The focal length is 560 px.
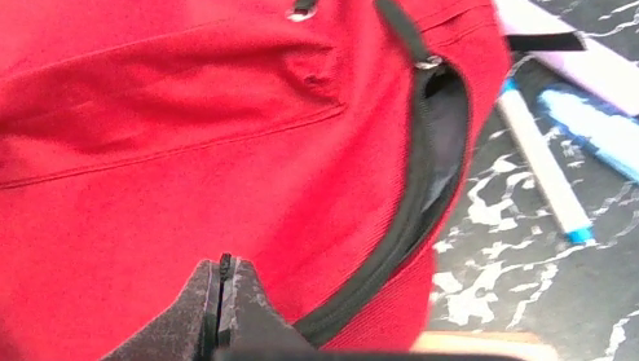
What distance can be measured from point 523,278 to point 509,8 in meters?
0.159

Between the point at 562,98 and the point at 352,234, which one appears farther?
the point at 562,98

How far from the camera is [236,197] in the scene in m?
0.273

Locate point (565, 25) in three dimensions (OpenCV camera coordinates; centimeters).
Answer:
(14.0, -8.9, 34.3)

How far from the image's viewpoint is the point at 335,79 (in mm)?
275

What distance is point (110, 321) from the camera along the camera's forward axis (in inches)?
10.47

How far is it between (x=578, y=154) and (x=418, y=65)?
126 millimetres

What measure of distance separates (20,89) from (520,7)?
28.5 centimetres

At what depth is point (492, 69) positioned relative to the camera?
0.270 m

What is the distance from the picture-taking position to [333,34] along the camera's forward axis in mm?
280

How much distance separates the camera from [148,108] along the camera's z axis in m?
0.281

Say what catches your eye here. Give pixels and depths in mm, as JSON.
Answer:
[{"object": "bag", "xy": [159, 84], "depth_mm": 276}, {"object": "blue highlighter", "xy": [616, 140], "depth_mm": 319}]

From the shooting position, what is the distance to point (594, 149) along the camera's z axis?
1.074ft

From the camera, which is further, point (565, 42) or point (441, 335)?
point (565, 42)

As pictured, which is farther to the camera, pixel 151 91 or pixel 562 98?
pixel 562 98

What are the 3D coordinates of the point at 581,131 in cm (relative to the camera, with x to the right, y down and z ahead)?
(14.3, -2.7, 32.8)

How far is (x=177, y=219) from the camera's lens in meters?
0.276

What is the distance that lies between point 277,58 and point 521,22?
0.159 metres
